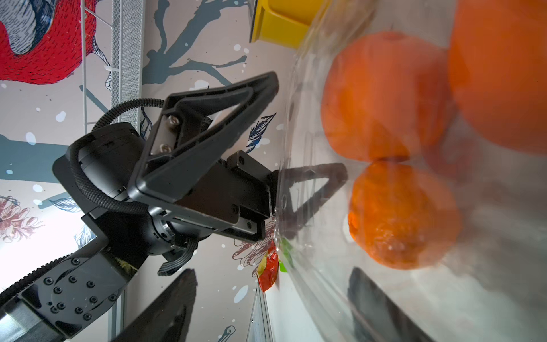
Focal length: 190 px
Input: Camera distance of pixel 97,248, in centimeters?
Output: Pixel 97,248 sits about 16.4 centimeters away.
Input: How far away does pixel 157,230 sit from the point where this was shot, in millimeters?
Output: Approximately 168 millimeters.
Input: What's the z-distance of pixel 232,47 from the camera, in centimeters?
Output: It's 42.3 centimeters away.
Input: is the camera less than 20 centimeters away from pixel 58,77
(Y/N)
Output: N.
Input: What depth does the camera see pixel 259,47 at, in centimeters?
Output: Maybe 43.1 centimeters.
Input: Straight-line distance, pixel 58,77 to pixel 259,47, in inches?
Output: About 16.2 inches, straight-line.
